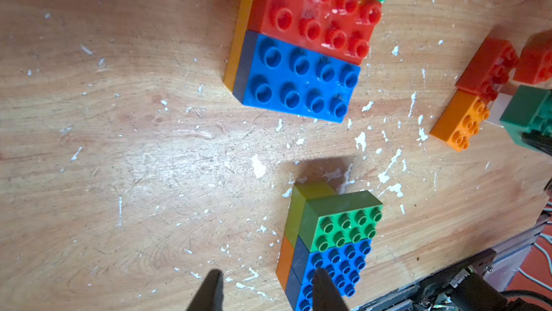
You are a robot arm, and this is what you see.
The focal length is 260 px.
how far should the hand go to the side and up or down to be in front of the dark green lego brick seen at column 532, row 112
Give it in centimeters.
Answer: 21.7 cm to the right, then 1.0 cm up.
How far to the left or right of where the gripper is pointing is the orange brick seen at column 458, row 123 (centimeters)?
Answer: 18.2 cm to the right.
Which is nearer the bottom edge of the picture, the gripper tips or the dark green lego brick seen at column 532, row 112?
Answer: The gripper tips.
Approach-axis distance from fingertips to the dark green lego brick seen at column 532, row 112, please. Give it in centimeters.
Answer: 13.4 cm.
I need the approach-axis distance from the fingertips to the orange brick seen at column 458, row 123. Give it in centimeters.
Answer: 16.1 cm.
